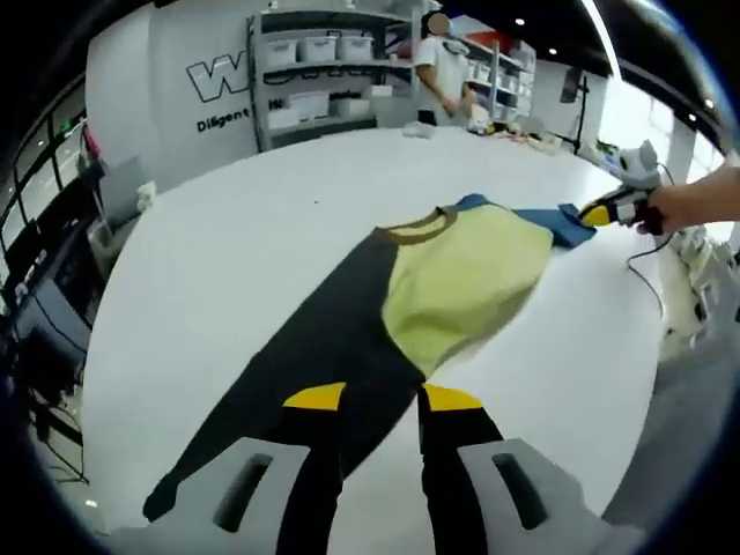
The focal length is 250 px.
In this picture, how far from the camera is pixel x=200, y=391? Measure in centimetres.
About 16.8cm.

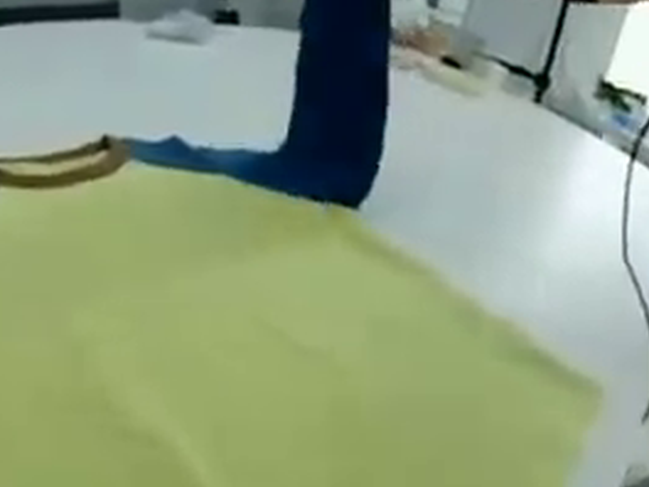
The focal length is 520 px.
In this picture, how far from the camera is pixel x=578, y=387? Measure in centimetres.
About 32.9cm.

